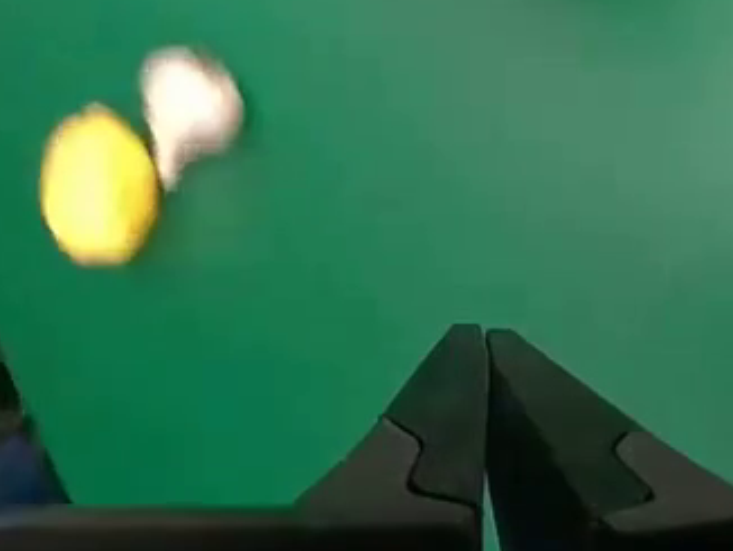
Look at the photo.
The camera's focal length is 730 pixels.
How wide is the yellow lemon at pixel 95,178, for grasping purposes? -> 52 mm.
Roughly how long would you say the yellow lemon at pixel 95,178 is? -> 78 mm.
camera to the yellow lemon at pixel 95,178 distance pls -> 340 mm.
